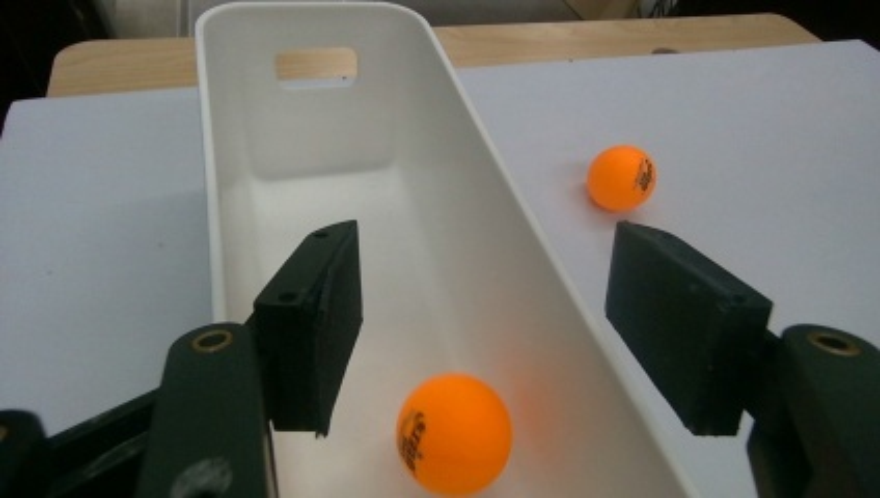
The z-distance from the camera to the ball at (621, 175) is 26.3 cm.
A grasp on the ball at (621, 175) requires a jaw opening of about 3.8 cm.
